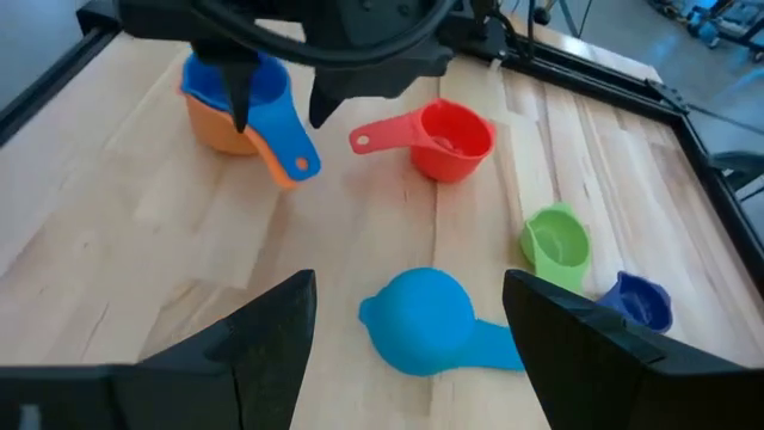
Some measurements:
Prompt: Tell me the along-axis distance from the gripper's tips to the handle at (396, 131). Answer in centimetres.
Response: roughly 25.2 cm

Prompt: Looking down the gripper's axis, how far ahead of the tips is the green cup at (553, 238) in centimetres?
Response: roughly 23.6 cm

Prompt: What vertical jog, in the gripper's own frame, puts the fingertips in line with the handle at (396, 131) in centimetres?
Response: up 0.7 cm

Prompt: lateral delta fingertips to the green cup at (553, 238)
Answer in centimetres.
Response: right 15.1 cm

